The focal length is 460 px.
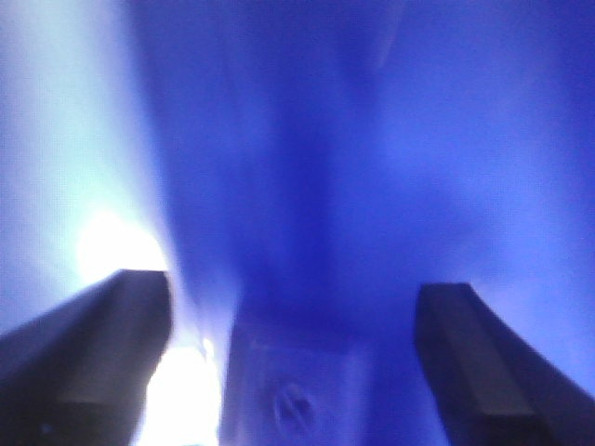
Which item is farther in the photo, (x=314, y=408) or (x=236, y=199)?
(x=236, y=199)

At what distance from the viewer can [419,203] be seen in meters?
0.154

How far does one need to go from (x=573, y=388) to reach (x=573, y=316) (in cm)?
9.9

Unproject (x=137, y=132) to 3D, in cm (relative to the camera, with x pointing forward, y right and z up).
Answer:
(17.6, -5.7, 2.7)

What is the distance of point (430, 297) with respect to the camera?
9.9 cm

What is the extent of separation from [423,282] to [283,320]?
0.049 metres

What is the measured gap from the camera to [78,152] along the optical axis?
21.3 cm

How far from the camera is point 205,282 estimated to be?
0.164 metres

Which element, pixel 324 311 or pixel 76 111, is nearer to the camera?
pixel 324 311

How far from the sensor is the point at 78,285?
0.695ft

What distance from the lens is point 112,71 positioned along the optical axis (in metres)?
0.168

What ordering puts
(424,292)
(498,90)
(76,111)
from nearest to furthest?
(424,292), (498,90), (76,111)

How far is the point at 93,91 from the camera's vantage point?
0.183 meters

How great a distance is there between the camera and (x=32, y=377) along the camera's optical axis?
0.068m

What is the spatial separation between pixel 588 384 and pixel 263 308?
0.468ft

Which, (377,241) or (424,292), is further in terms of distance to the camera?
(377,241)

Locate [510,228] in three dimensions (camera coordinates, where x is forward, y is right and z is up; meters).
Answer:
(0.154, 0.075, -0.008)

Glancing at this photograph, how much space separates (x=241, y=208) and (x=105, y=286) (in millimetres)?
65

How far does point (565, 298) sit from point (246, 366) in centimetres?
10.9

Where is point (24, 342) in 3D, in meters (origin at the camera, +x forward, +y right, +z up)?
(0.077, -0.043, -0.023)

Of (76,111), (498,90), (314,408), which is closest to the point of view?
(314,408)

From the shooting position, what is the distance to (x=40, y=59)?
0.172 meters
